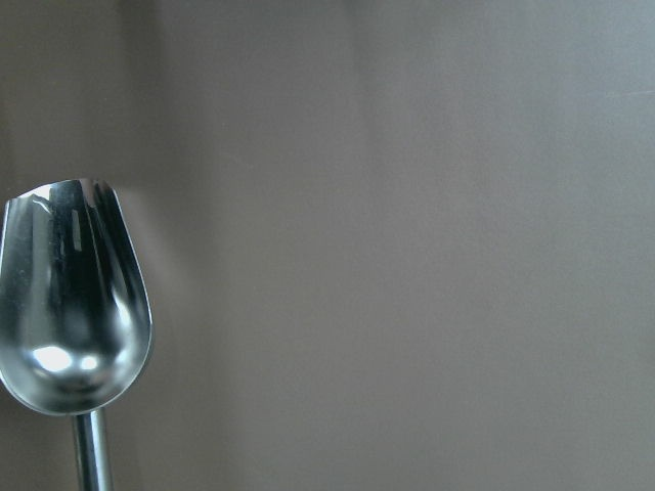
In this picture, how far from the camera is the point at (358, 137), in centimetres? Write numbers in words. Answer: thirty-two centimetres
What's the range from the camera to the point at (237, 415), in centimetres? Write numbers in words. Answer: thirty-four centimetres
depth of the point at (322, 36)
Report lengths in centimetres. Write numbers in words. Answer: thirty-two centimetres
